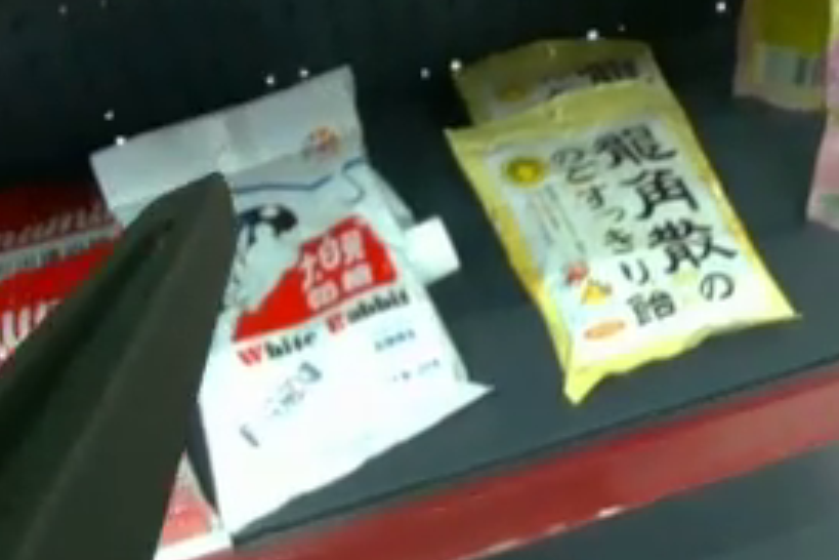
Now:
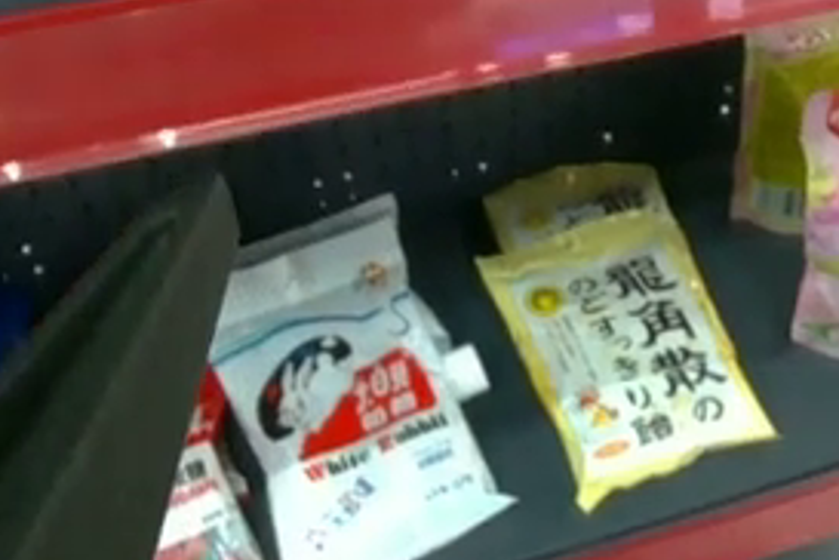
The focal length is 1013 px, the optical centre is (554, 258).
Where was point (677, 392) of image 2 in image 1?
[679, 267]
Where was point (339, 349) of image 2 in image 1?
[282, 219]
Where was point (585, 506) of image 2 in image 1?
[573, 395]
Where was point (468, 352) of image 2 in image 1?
[435, 227]
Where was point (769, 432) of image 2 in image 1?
[786, 311]
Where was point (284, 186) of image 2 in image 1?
[221, 49]
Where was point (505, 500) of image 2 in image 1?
[478, 388]
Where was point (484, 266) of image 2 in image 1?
[453, 138]
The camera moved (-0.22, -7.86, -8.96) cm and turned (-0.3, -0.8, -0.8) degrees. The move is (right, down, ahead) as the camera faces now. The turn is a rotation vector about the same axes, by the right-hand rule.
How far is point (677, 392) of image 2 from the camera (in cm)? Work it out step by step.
Same point in image 1: (679, 267)
Lens distortion: small
Without the rotation = (679, 267) rotated by (0.3, 0.8, 0.8) degrees = (693, 264)
Shift in y = 264 − 392 = -128 px
Pixels from centre = 264 − 258 = 6 px
Depth = (focal length × move down − pixels from centre × move ahead) ÷ shift = (1013 × (-7.86) − 6 × (-8.96)) ÷ (-128) = (-7962.18 − (-53.76)) ÷ (-128) = -7908.42 ÷ (-128) = 61.8 cm
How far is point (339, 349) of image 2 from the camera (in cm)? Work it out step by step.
Same point in image 1: (282, 219)
Lens distortion: small
Without the rotation = (282, 219) rotated by (0.3, 0.8, 0.8) degrees = (298, 210)
Shift in y = 210 − 349 = -139 px
Pixels from centre = 210 − 258 = -48 px
Depth = (focal length × move down − pixels from centre × move ahead) ÷ shift = (1013 × (-7.86) − (-48) × (-8.96)) ÷ (-139) = (-7962.18 − 430.08) ÷ (-139) = -8392.26 ÷ (-139) = 60.4 cm
